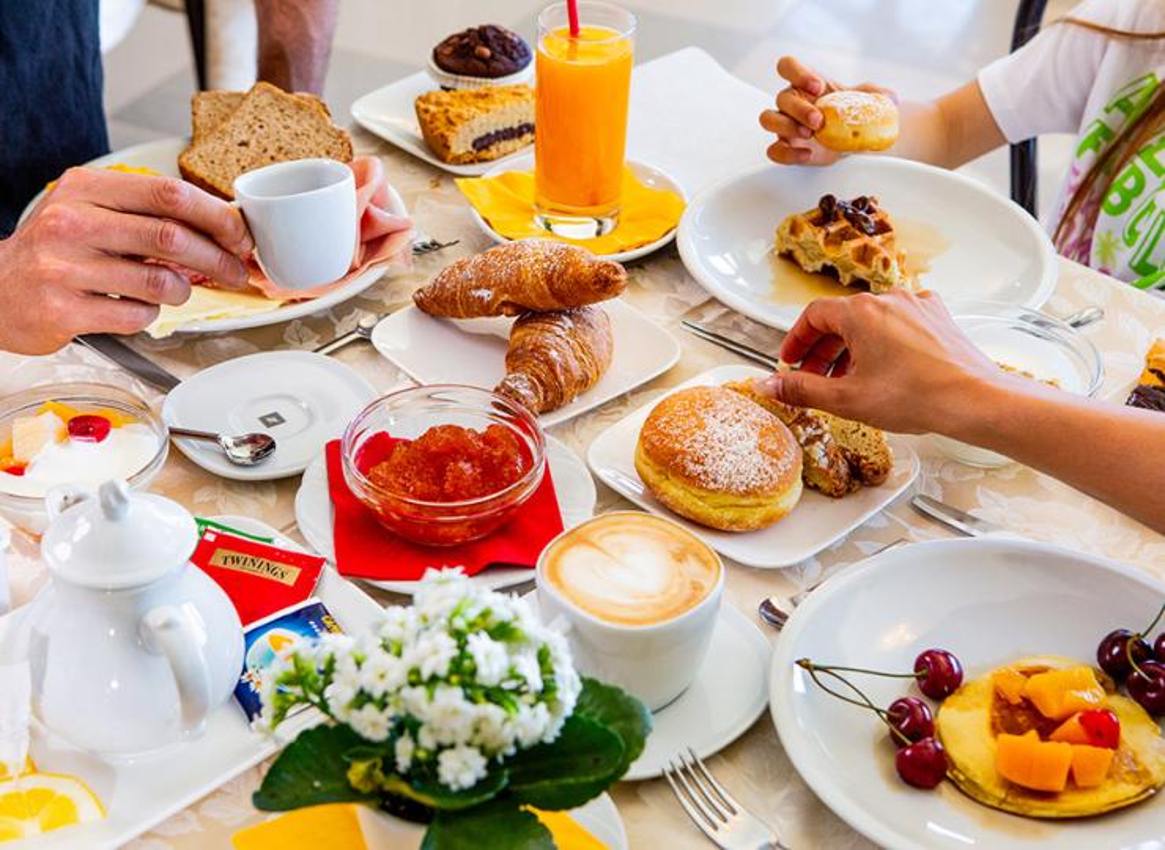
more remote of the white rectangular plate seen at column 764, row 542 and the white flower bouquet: the white rectangular plate
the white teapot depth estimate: 85.6 cm
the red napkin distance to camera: 103.1 cm
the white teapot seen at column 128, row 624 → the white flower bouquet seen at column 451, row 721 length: 20.5 cm
